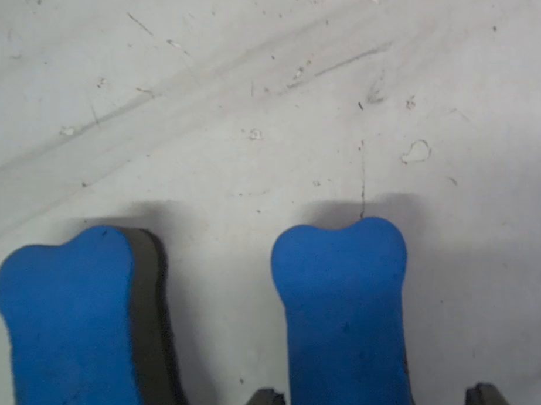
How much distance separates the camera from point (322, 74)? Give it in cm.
Approximately 13.6 centimeters

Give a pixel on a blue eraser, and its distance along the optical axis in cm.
(345, 357), 10.5 centimeters

